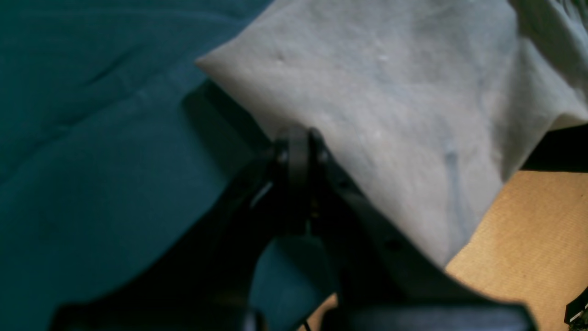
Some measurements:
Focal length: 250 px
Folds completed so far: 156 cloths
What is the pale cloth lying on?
It is lying mostly on a dark teal fabric surface, with a tan speckled surface showing at the lower right.
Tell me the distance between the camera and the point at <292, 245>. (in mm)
About 147 millimeters.
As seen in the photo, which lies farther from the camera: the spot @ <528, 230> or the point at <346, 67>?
The spot @ <528, 230>, I'd say.
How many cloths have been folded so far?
156 cloths have been folded so far.
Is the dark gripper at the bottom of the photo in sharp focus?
No, the dark gripper looks blurry.
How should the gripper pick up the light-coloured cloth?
Pinch a raised edge or corner of the cloth gently and lift slowly, taking care not to grab the fabric underneath.
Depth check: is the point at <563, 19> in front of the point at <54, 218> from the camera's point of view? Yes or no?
no
